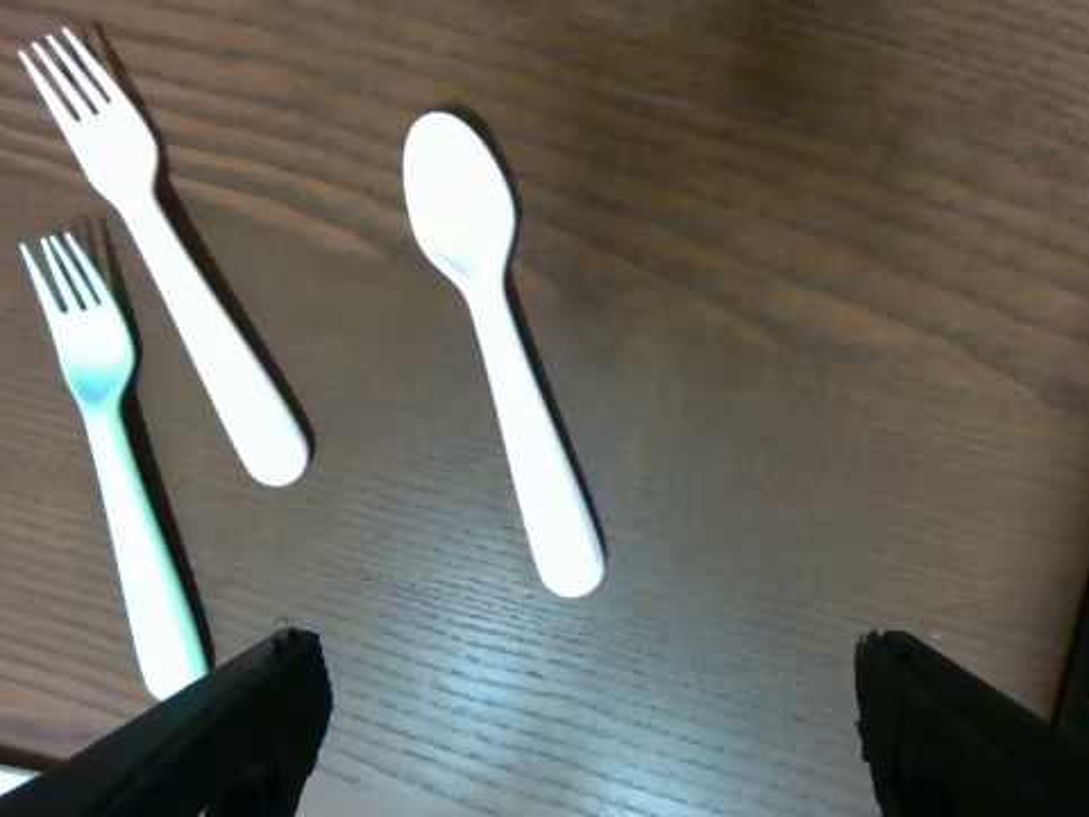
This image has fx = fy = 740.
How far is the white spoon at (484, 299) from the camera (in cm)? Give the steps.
Physical span ≈ 16.0 cm
Endpoints: (437, 114), (559, 593)
Apparent span = √((559 - 437)² + (593 - 114)²) = 494 px
Distance from the camera = focal length · physical span / apparent span = 740 · 16.0 / 494 = 24.0 cm
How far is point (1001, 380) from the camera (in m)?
0.241
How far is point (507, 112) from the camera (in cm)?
24.1
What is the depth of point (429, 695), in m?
0.254
